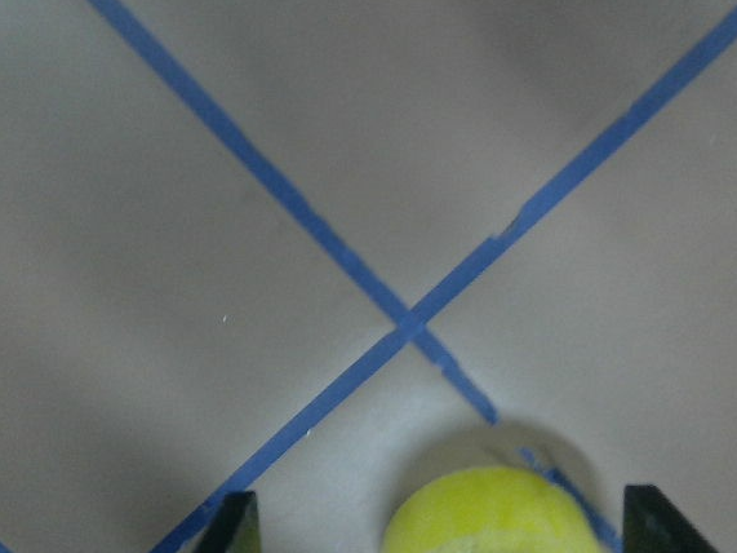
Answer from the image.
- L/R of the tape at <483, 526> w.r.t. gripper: right
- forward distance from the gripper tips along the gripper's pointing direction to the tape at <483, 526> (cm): 9.3
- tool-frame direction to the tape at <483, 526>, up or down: down
